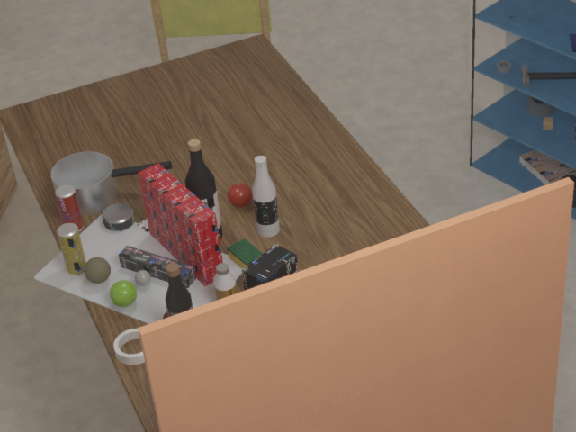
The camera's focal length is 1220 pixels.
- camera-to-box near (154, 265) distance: 3.07 meters
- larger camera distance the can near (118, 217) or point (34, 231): point (34, 231)
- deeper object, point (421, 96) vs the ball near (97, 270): point (421, 96)
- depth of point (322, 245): 3.15 meters
